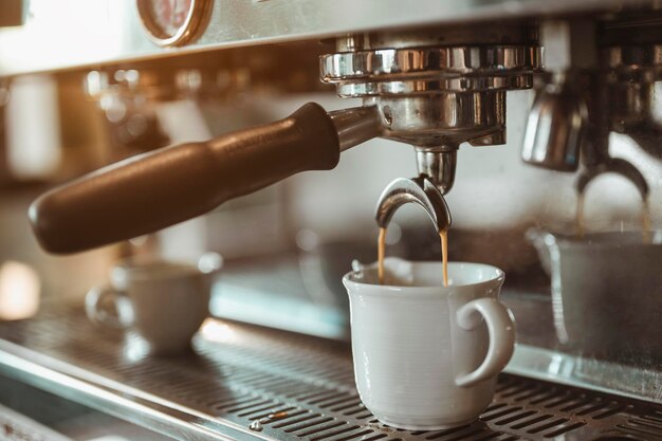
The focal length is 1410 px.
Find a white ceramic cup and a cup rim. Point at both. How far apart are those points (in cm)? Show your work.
White ceramic cup: pixel (427, 341), depth ≈ 56.7 cm
Cup rim: pixel (423, 289), depth ≈ 56.4 cm
Offset in the image plane ≈ 2.1 cm
Depth offset = 56.7 − 56.4 = 0.3 cm
Total distance = √(offset in the image plane² + depth offset²) = √(2.1² + 0.3²) = 2.1 cm
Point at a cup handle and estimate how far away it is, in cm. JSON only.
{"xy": [496, 337], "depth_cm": 55.2}
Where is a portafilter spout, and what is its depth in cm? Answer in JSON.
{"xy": [414, 196], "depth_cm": 57.7}
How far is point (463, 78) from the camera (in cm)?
53.7
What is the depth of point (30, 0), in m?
0.708
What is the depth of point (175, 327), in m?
0.753
